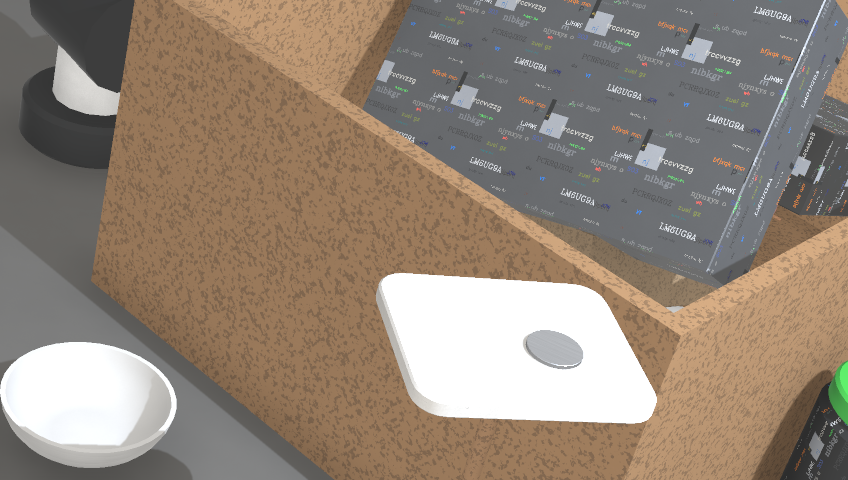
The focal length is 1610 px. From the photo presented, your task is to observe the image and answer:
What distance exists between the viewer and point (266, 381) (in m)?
0.972

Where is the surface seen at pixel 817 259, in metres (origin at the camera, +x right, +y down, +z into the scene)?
(0.210, 0.010, 0.859)

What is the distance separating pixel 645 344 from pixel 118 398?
1.126ft

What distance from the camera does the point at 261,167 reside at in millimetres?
924

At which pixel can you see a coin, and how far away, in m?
[554, 349], 0.685 m

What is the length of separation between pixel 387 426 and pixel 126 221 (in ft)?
0.761

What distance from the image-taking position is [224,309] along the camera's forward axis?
0.980m

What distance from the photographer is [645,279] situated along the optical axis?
105.1cm

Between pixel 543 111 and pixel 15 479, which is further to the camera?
pixel 543 111

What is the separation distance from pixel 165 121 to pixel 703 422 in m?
0.365

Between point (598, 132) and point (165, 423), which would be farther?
point (598, 132)

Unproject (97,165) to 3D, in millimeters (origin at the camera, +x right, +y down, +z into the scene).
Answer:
(-238, -54, 1176)

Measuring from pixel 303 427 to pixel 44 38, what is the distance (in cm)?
52.4

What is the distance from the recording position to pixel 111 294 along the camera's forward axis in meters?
1.053

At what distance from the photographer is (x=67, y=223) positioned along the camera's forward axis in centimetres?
111.3

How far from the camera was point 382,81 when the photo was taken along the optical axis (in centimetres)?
110.9

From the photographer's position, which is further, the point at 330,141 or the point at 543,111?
the point at 543,111

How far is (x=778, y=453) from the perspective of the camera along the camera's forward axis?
1.006m
